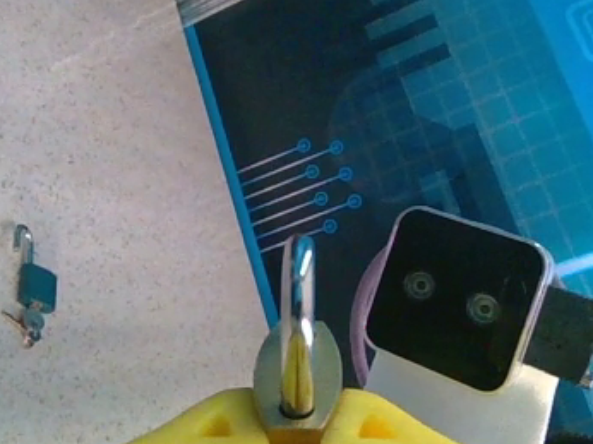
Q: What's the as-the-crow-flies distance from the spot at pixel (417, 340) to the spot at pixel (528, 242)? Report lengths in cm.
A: 4.0 cm
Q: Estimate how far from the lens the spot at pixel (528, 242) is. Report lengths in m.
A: 0.178 m
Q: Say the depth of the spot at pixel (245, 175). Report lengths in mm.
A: 877 mm
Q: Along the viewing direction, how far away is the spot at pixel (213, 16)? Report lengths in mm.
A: 924 mm
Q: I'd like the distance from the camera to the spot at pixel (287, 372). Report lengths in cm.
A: 8.2 cm
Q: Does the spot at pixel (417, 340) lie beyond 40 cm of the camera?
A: no
